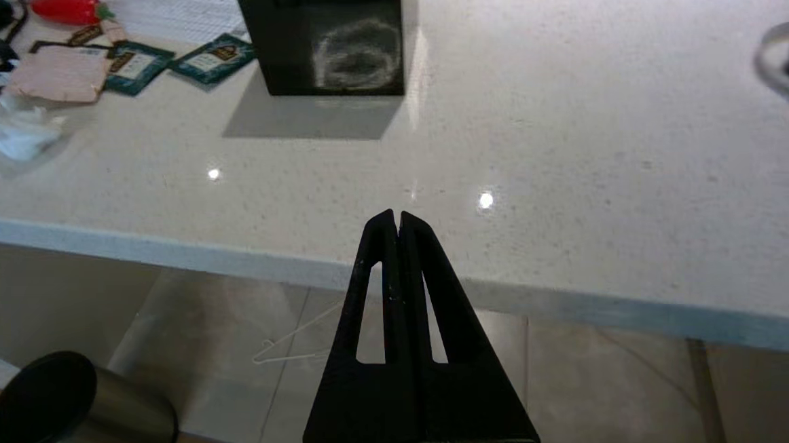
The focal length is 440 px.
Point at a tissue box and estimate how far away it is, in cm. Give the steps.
Position in the image: (326, 41)
Opposite edges: (254, 47), (403, 47)
Apparent size = 403 - 254 = 149 px
True size ≈ 11.5 cm
Distance from the camera = focal length * true size / apparent size = 440 * 11.5 / 149 = 34.0 cm
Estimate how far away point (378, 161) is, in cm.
35.0
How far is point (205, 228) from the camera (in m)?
0.327
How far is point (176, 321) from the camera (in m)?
1.286
